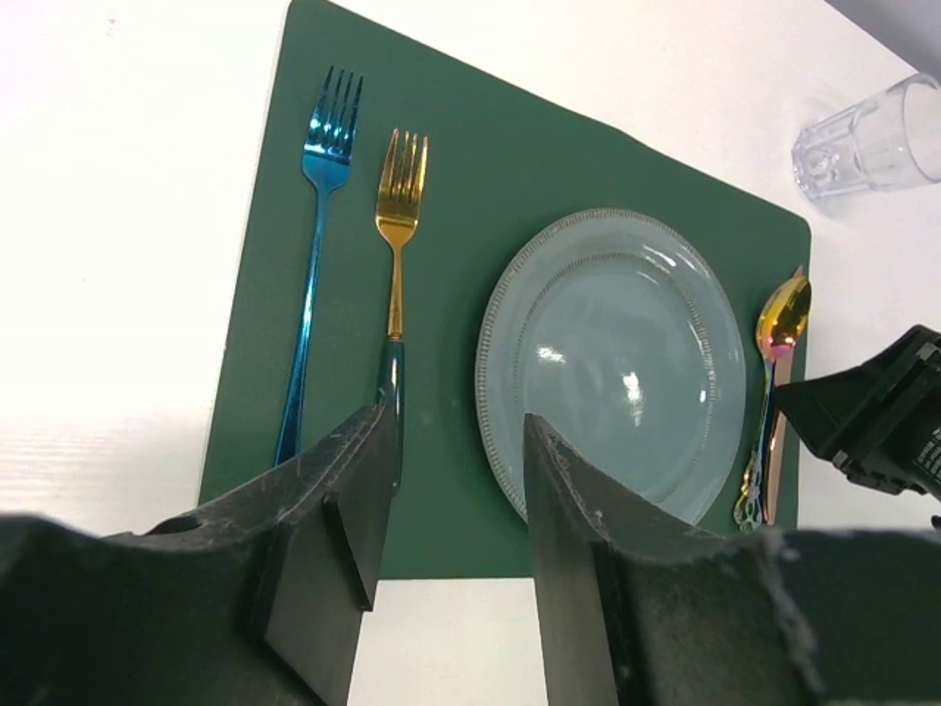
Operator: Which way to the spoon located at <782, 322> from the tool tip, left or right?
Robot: right
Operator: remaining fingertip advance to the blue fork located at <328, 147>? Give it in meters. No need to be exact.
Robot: 0.19m
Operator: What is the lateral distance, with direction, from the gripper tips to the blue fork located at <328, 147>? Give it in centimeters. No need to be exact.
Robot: 7cm left
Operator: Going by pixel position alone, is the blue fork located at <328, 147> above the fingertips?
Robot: yes
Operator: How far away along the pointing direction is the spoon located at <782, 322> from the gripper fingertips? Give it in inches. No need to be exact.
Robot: 9in
